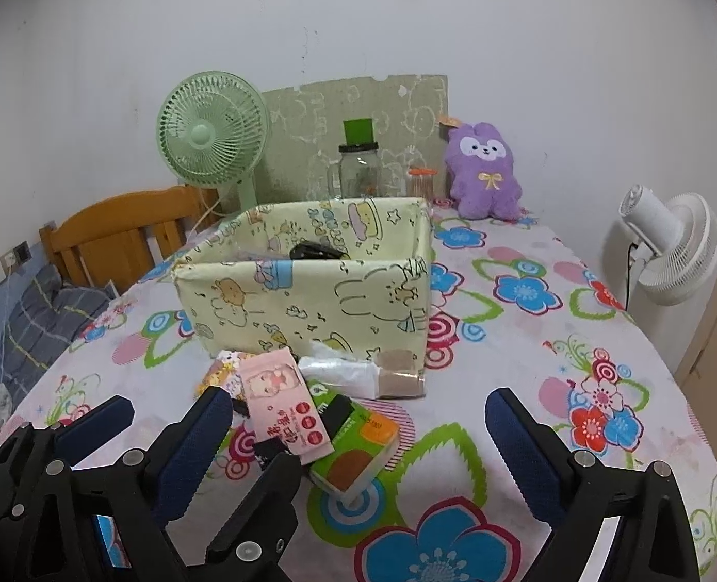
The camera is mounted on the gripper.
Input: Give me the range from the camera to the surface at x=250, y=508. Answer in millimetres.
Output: 73 mm
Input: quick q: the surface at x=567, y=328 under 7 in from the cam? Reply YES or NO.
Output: NO
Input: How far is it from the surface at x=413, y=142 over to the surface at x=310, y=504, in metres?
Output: 0.649 m
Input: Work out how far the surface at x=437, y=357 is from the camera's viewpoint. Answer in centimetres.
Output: 24.5 cm
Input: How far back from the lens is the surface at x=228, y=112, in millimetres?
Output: 413 mm
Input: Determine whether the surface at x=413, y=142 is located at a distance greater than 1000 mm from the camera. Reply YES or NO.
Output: NO
